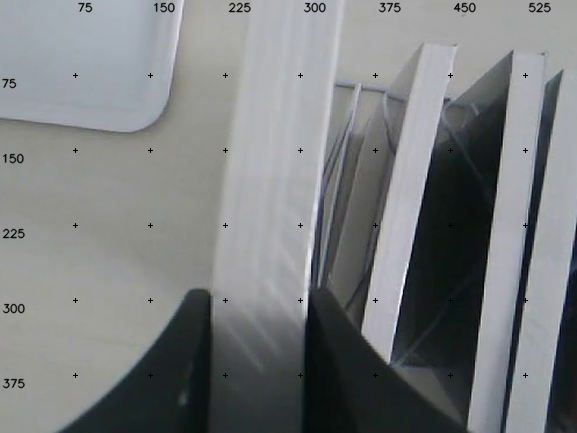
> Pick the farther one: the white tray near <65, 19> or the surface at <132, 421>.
white tray near <65, 19>
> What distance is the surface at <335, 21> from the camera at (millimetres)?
101
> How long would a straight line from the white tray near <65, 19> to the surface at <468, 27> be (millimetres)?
308
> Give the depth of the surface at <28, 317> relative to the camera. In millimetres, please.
431
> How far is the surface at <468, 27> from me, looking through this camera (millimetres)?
412
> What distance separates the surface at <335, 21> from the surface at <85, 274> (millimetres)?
374
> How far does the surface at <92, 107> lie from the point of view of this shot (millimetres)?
433
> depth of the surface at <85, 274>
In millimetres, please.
429
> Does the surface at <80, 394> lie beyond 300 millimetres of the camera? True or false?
True
